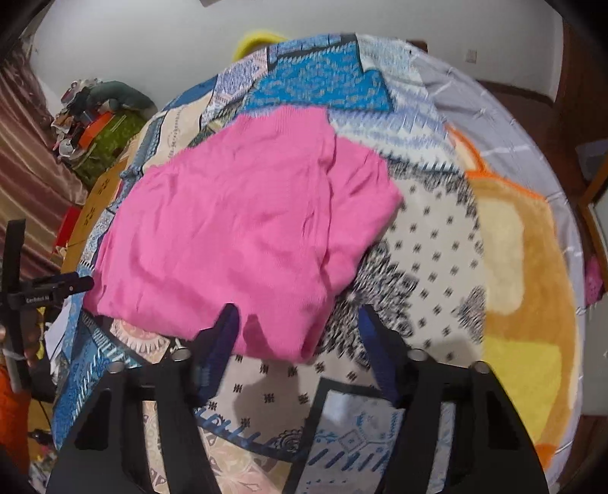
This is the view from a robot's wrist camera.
Depth of the spot at (341, 411) from the viewer? Report lengths in mm. Digits only. 117
Distance of the spot at (202, 208) relative to the spot at (215, 143)? Report lengths in mm. Digits only. 110
Give the 3D distance separating the spot at (261, 185) and the spot at (133, 250). Report lengths in mm. Digits only. 167
Check which of the spot at (187, 92) and the spot at (133, 250) is farther from the camera. spot at (187, 92)
